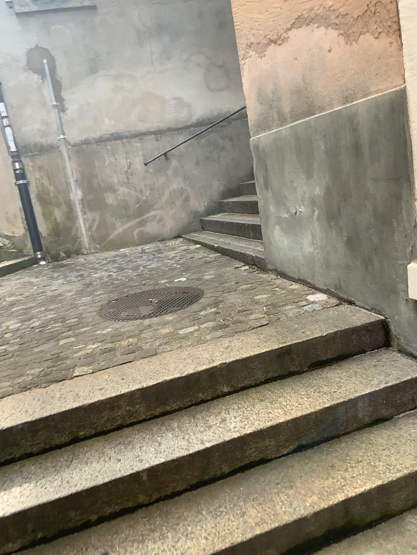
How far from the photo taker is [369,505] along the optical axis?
5.30 feet

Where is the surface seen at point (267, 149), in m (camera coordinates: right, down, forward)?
(0.39, -0.80, 3.03)

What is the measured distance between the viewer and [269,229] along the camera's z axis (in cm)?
331

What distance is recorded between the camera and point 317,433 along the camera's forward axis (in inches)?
73.5

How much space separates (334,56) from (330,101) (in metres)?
0.21

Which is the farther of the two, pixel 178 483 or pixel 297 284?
pixel 297 284

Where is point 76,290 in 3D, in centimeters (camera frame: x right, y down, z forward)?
(-111, 16, 390)

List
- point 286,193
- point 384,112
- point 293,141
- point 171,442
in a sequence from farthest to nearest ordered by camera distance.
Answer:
point 286,193 → point 293,141 → point 384,112 → point 171,442

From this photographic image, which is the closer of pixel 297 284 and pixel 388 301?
pixel 388 301

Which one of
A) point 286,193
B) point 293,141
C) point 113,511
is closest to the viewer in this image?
point 113,511

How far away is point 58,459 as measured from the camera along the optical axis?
1.76 metres

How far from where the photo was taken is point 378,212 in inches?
83.9

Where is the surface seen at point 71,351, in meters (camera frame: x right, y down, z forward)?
(-0.72, 0.42, 2.46)

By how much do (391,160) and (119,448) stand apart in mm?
1623

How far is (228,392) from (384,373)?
0.69m

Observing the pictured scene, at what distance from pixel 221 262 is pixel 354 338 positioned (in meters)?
1.92

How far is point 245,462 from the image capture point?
1.79 m

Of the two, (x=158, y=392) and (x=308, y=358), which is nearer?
(x=158, y=392)

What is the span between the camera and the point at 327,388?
78.3 inches

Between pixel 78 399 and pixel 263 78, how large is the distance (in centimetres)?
216

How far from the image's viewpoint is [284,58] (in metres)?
2.61

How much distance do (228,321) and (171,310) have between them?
0.49 meters

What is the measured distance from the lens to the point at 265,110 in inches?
115
